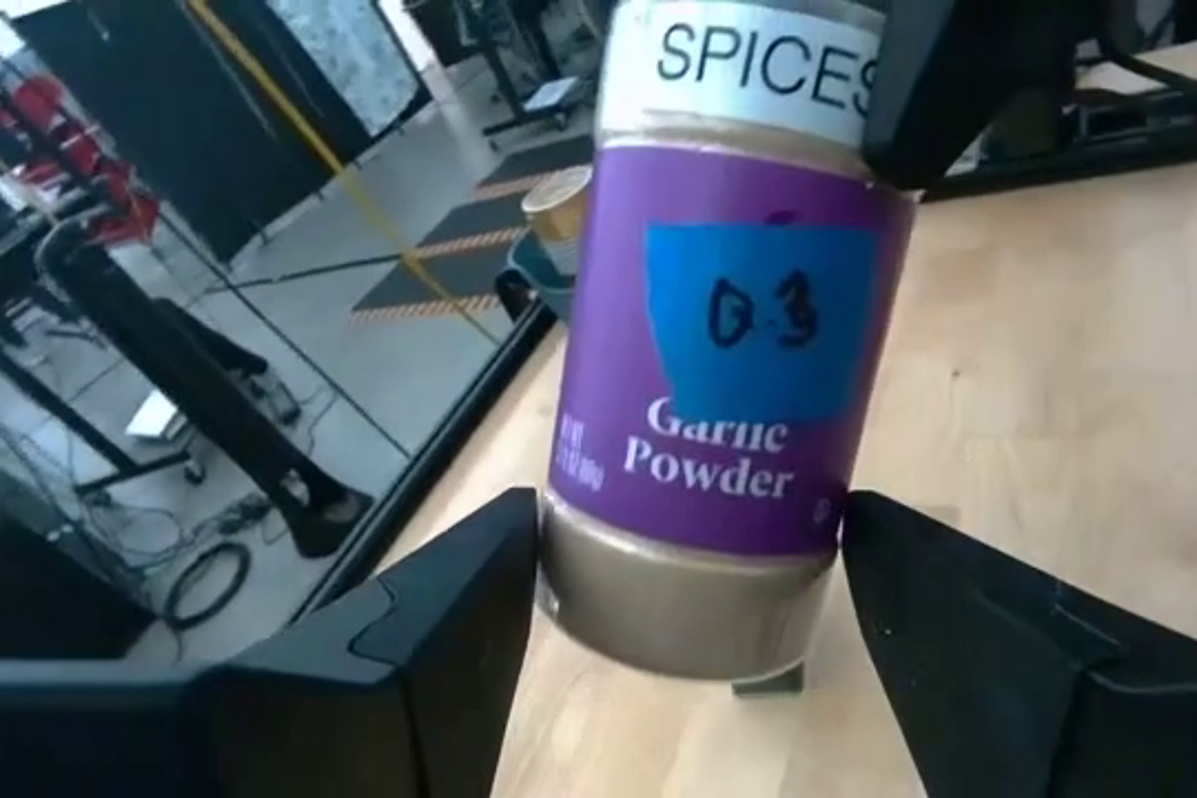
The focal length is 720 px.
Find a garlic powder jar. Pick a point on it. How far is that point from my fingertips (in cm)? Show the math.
Where the fingertips would meet: pixel (697, 531), depth ≈ 11.0 cm
Garlic powder jar: pixel (725, 380), depth ≈ 8.7 cm
Forward = object depth - fingertip depth = 8.7 - 11.0 = -2.3 cm
Right of the fingertips ≈ 0.1 cm
Down from the fingertips ≈ -2.2 cm
Total distance = √(forward² + right² + down²) = √((-2.3)² + 0.1² + (-2.2)²) = 3.2 cm
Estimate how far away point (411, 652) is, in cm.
6.0
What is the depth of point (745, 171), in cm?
8.2
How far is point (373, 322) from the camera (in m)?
3.10
